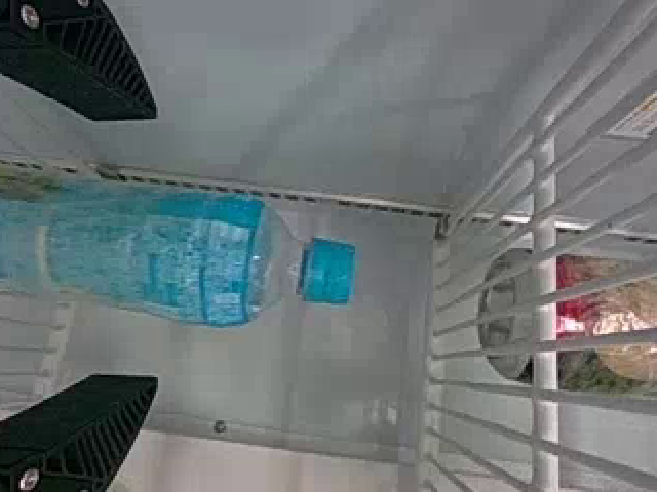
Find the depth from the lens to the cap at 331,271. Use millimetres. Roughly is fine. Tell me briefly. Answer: Estimated at 202 millimetres.
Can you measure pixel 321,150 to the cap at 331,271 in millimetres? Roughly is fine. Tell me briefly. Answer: Approximately 106 millimetres.
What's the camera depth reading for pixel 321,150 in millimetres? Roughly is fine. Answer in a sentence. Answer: Its depth is about 280 millimetres.
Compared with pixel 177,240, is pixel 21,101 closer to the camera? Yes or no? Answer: no
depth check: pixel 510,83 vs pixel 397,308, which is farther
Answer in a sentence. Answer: Pixel 397,308 is deeper.
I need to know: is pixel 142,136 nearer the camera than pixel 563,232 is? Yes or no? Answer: yes
